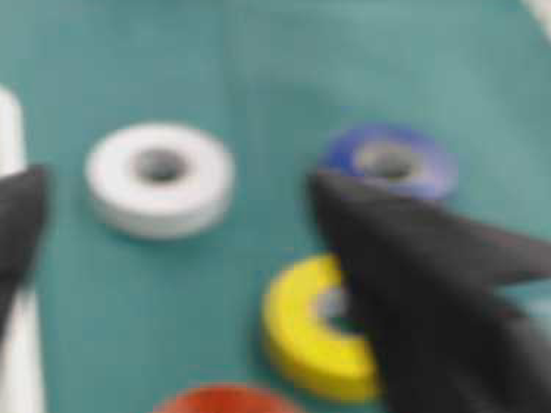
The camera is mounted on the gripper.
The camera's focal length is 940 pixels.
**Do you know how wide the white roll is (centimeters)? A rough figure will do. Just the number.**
8

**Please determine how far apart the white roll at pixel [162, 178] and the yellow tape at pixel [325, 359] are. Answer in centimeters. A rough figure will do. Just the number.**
16

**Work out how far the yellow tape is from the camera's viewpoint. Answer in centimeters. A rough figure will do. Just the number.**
42

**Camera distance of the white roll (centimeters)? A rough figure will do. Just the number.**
54

